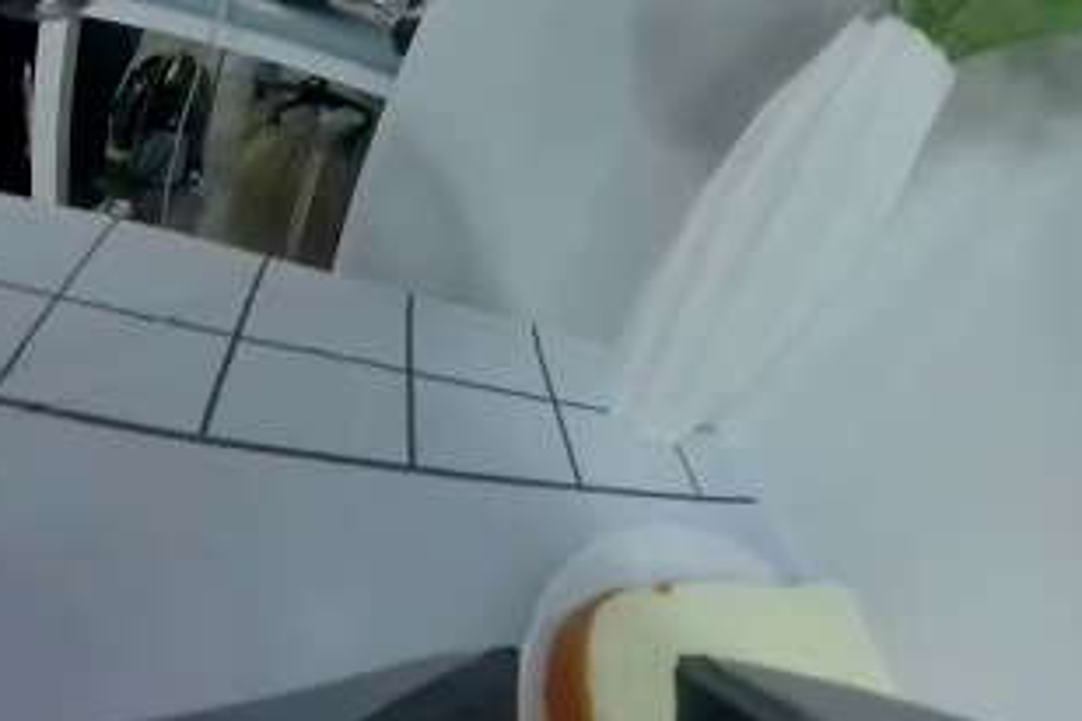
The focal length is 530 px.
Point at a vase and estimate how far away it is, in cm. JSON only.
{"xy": [793, 239], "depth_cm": 19.7}
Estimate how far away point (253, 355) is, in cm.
16.9
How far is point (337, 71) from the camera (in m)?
0.700
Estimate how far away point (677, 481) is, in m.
0.242
